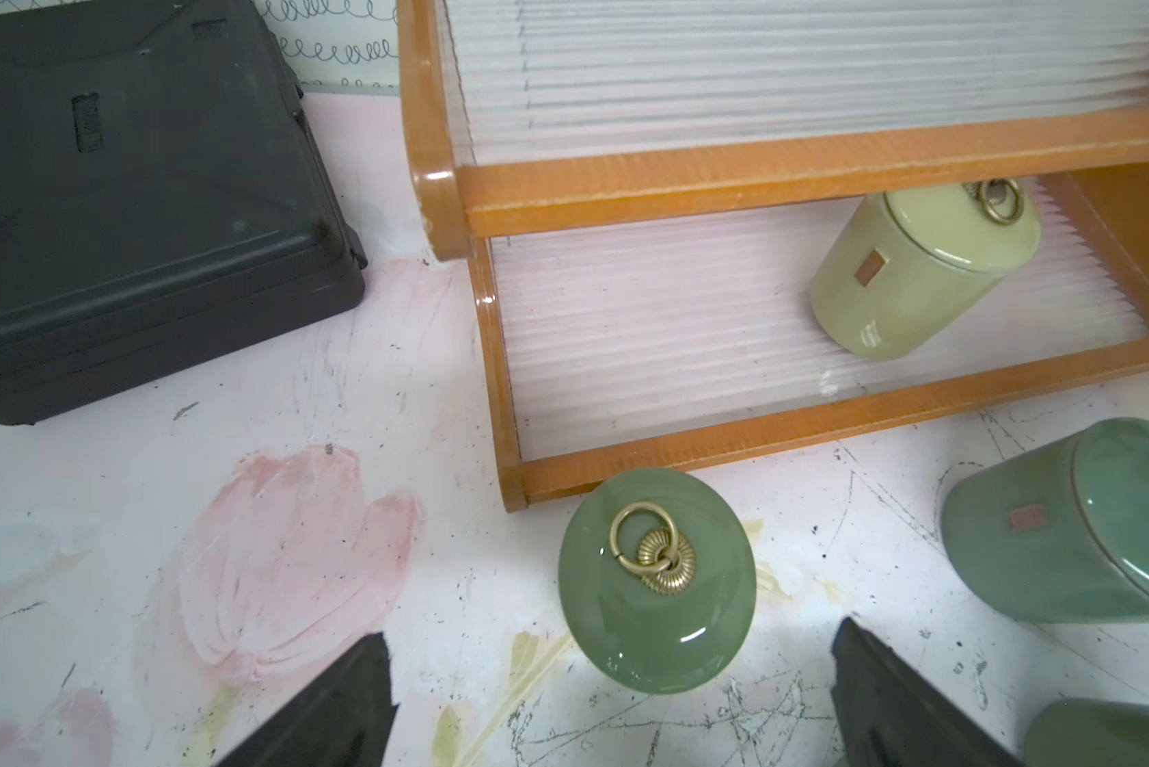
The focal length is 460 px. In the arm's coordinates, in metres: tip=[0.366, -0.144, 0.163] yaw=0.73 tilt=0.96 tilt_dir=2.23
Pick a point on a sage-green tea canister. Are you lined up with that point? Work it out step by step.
Sage-green tea canister: at (654, 574)
Going straight down, the gripper lands at: (596, 660)
Gap right in the image ≈ 0.018 m
Gap up in the image ≈ 0.024 m
Image right, in the arm's axes = (cos(yaw), sin(yaw)) = (cos(0.73), sin(0.73)) = (0.745, 0.667)
Image up, in the arm's axes = (-sin(yaw), cos(yaw)) = (-0.667, 0.745)
Move = gap right * image right + gap up * image up = 0.018 * (0.745, 0.667) + 0.024 * (-0.667, 0.745) = (-0.003, 0.030) m
Goal = tip + move = (0.366, -0.144) + (-0.003, 0.030) = (0.363, -0.114) m
Length of the move = sqrt((-0.003)^2 + 0.030^2) = 0.030 m
Lined up (within 0.02 m)? 0.030 >= 0.02, so no
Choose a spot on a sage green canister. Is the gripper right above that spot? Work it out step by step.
Sage green canister: at (1110, 528)
Going straight down, the gripper lands at: (596, 660)
Gap right in the image ≈ 0.205 m
Gap up in the image ≈ 0.043 m
Image right, in the arm's axes = (cos(yaw), sin(yaw)) = (cos(0.73), sin(0.73)) = (0.745, 0.667)
Image up, in the arm's axes = (-sin(yaw), cos(yaw)) = (-0.667, 0.745)
Move = gap right * image right + gap up * image up = 0.205 * (0.745, 0.667) + 0.043 * (-0.667, 0.745) = (0.124, 0.169) m
Goal = tip + move = (0.366, -0.144) + (0.124, 0.169) = (0.490, 0.025) m
Length of the move = sqrt(0.124^2 + 0.169^2) = 0.210 m
Lined up (within 0.02 m)? 0.210 >= 0.02, so no
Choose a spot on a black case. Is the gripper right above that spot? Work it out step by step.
Black case: at (162, 241)
Going straight down, the gripper lands at: (596, 660)
Gap right in the image ≈ -0.213 m
Gap up in the image ≈ 0.168 m
Image right, in the arm's axes = (cos(yaw), sin(yaw)) = (cos(0.73), sin(0.73)) = (0.745, 0.667)
Image up, in the arm's axes = (-sin(yaw), cos(yaw)) = (-0.667, 0.745)
Move = gap right * image right + gap up * image up = -0.213 * (0.745, 0.667) + 0.168 * (-0.667, 0.745) = (-0.271, -0.017) m
Goal = tip + move = (0.366, -0.144) + (-0.271, -0.017) = (0.095, -0.161) m
Length of the move = sqrt((-0.271)^2 + (-0.017)^2) = 0.272 m
Lined up (within 0.02 m)? 0.272 >= 0.02, so no
